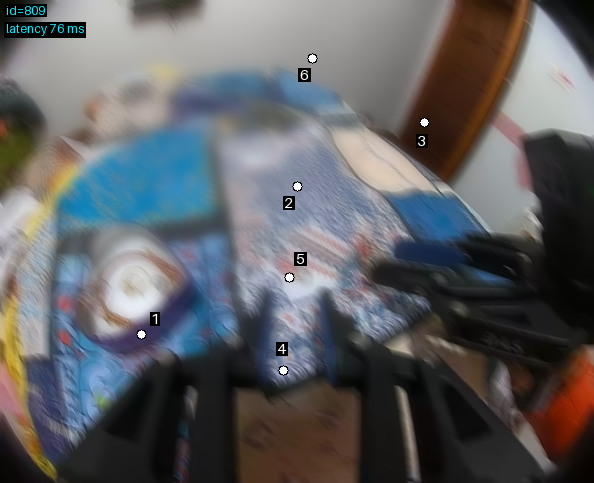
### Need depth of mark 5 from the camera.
6.0 inches

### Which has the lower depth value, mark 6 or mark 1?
mark 1

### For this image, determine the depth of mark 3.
62.6 inches

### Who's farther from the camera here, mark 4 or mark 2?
mark 2

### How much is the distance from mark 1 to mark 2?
6.8 inches

